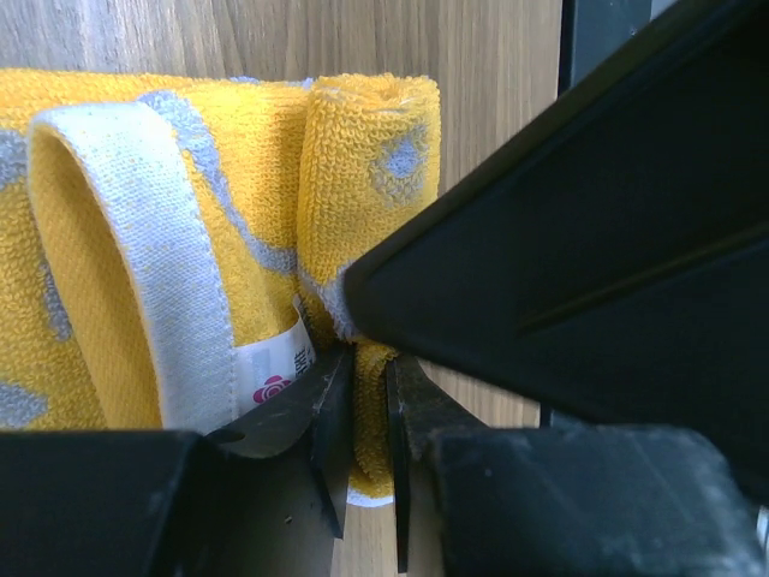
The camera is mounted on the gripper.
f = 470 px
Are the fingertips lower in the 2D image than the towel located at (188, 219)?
Yes
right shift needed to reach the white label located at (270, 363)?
No
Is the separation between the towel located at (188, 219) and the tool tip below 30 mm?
No
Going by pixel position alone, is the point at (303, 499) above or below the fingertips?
Below
